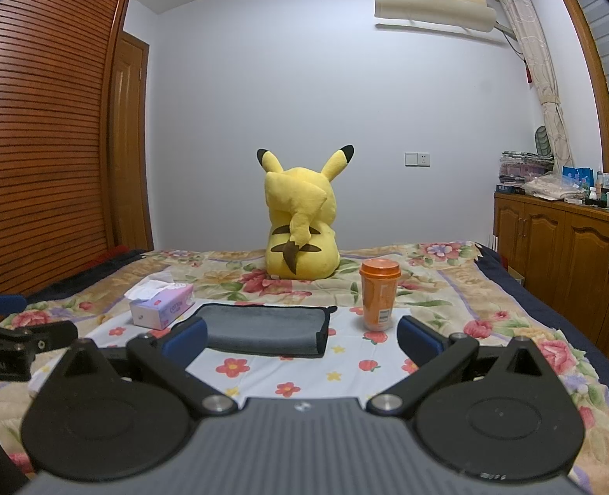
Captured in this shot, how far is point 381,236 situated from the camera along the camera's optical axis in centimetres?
188.6

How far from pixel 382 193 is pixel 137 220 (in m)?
1.764

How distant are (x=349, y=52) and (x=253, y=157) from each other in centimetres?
99.9

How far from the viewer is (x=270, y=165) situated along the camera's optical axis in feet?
3.330

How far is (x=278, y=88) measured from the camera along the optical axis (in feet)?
5.700

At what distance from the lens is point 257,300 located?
0.775 m

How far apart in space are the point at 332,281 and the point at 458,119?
1563 millimetres

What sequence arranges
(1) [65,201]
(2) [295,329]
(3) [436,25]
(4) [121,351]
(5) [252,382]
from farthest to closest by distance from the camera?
(3) [436,25]
(1) [65,201]
(2) [295,329]
(5) [252,382]
(4) [121,351]

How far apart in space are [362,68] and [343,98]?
266mm

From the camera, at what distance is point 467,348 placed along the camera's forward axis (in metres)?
0.077

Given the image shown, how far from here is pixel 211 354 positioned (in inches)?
18.80

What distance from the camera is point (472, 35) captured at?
142.4cm

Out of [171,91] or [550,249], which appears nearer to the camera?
[550,249]

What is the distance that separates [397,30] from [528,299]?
74.95 inches

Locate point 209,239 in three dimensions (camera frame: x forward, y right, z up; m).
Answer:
(2.054, -0.701, 0.060)

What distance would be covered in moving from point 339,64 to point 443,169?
0.994m

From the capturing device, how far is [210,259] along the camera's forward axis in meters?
1.146

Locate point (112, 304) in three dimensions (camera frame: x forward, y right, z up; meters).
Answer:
(0.680, -0.550, -0.161)

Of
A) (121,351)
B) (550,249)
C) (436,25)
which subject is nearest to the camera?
(121,351)

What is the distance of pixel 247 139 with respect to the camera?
184.8 centimetres

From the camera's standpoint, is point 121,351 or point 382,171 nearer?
point 121,351

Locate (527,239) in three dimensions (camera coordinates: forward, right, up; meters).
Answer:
(1.294, 1.286, 0.053)

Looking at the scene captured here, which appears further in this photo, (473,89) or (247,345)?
(473,89)
